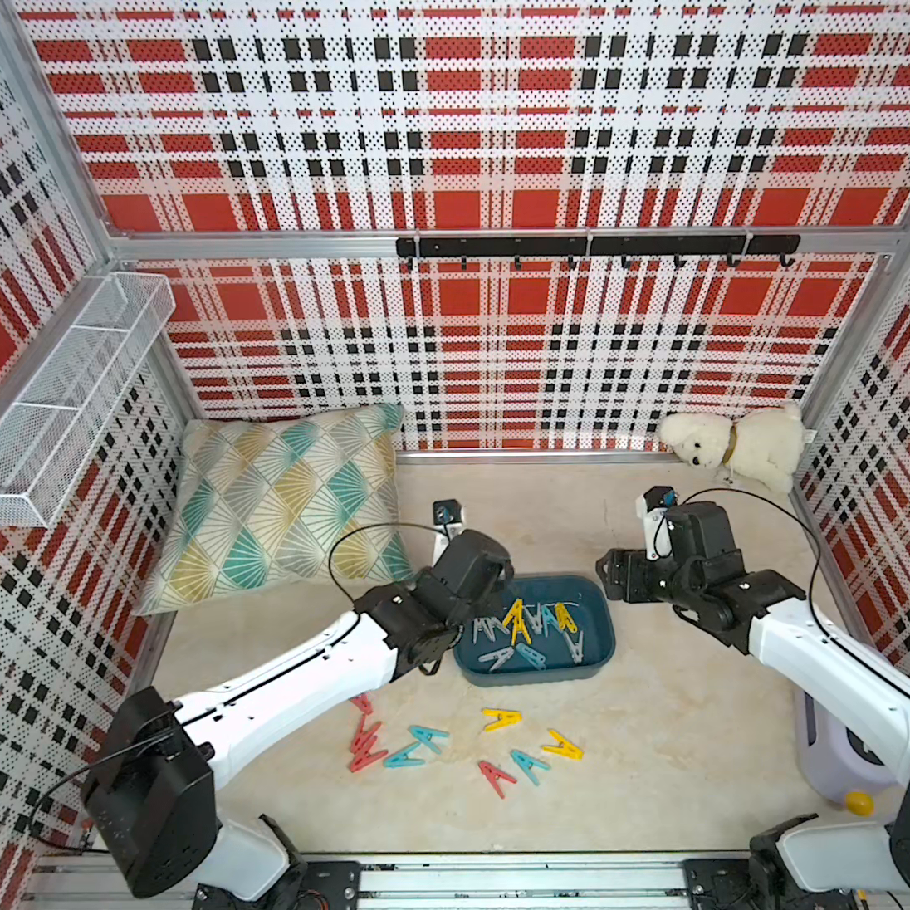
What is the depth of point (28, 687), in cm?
77.0
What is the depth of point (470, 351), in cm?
111.6
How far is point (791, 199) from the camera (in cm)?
88.6
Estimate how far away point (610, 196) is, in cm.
88.8
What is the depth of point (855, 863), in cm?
54.6
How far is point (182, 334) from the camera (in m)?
1.06
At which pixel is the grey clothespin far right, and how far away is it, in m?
(578, 648), 0.953 m
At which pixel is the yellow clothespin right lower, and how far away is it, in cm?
(562, 745), 86.8 cm
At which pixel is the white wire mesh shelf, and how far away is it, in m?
(22, 472), 0.701 m
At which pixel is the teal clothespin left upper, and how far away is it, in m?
(428, 736), 0.876 m
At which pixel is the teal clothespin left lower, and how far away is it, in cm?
(396, 760), 84.8 cm
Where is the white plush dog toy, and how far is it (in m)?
(767, 446), 1.158 m
